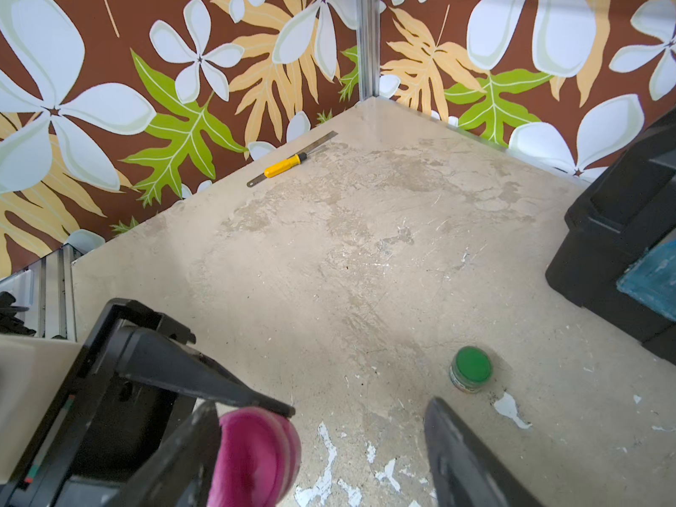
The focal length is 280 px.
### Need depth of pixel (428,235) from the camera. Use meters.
0.420

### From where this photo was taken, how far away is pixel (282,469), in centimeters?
9.6

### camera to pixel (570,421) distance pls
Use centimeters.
27.2

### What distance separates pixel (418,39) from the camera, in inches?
22.7

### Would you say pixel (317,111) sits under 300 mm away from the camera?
No.

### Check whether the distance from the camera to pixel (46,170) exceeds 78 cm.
No.

